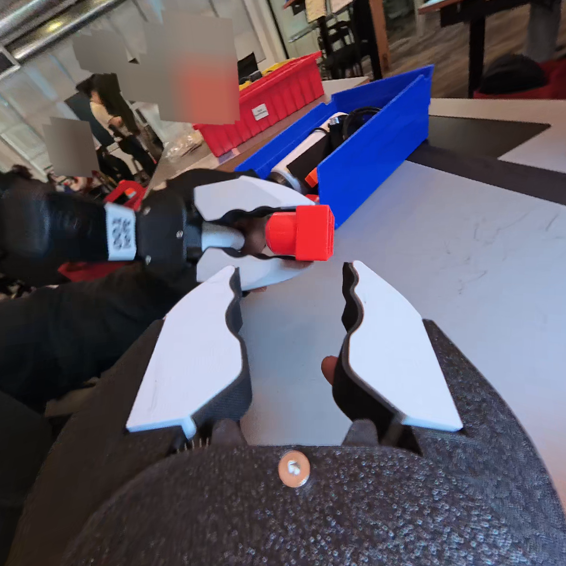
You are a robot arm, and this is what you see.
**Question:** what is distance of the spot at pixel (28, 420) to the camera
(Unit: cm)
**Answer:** about 29.2 cm

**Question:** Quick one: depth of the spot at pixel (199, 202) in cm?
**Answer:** about 20.2 cm

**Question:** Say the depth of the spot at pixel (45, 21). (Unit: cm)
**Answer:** about 428.6 cm

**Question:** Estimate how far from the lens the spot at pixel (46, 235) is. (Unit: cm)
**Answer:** about 15.2 cm

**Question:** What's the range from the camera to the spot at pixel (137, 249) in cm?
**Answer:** about 22.9 cm

